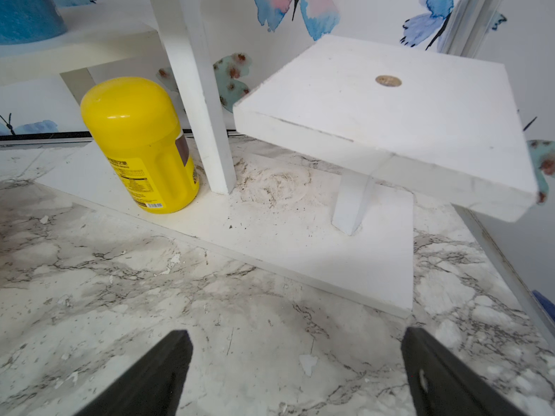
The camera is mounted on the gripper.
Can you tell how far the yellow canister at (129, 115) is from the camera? About 19.4 cm.
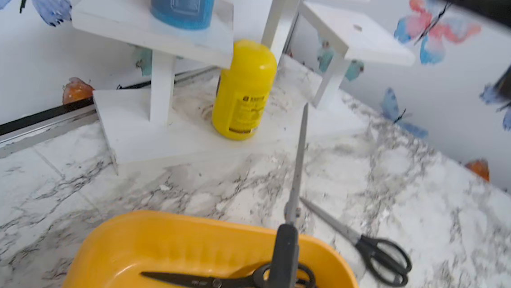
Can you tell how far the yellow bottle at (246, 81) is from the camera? About 38.9 cm.
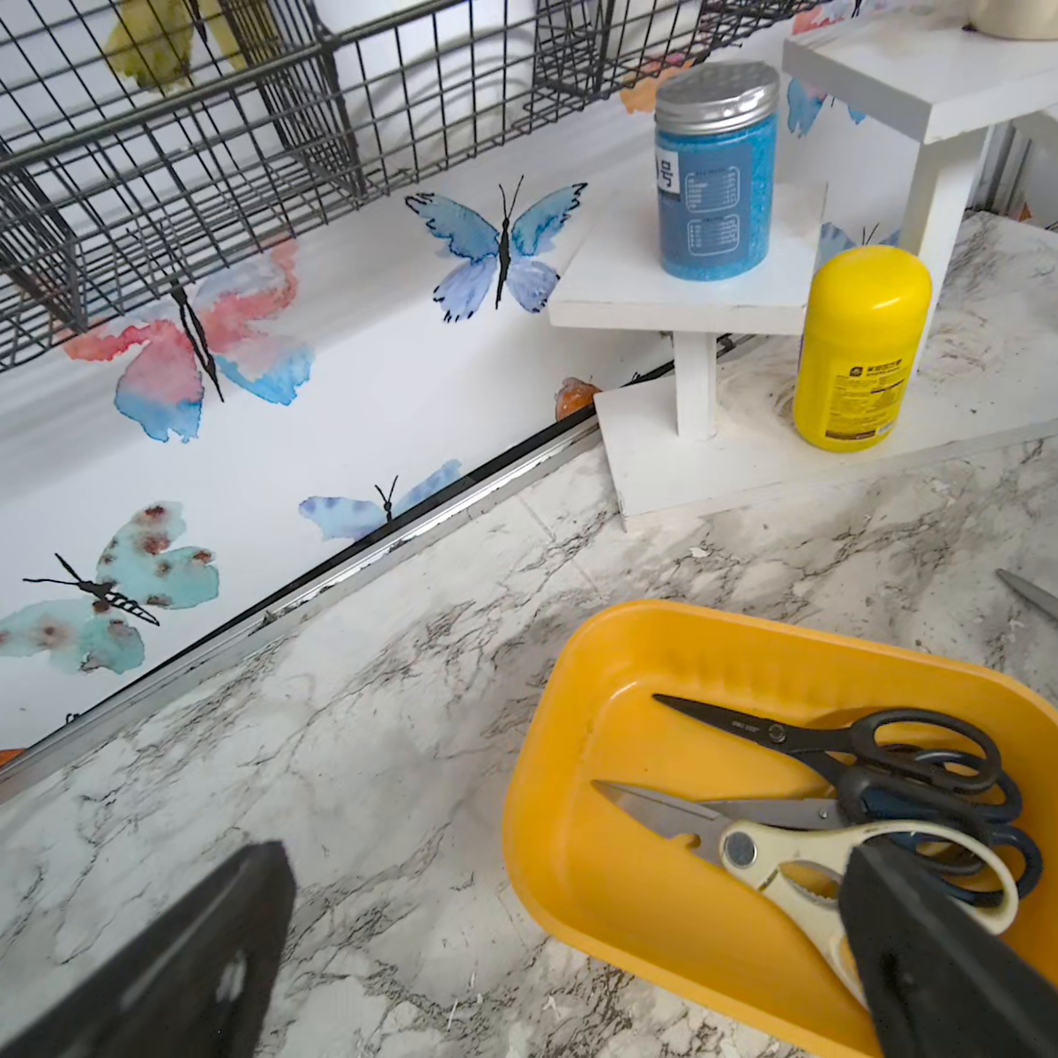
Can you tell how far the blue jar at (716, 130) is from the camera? About 29.7 cm.
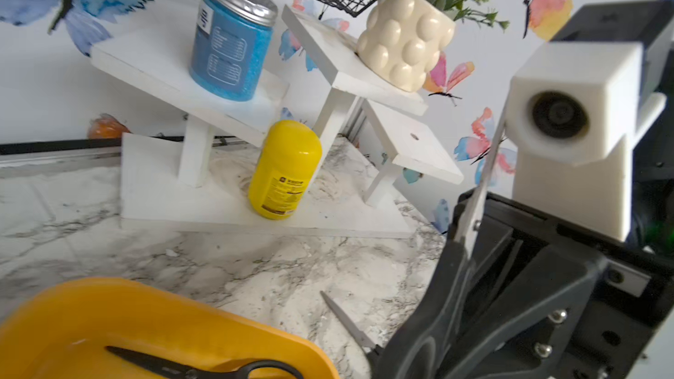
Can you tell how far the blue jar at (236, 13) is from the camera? About 26.3 cm.
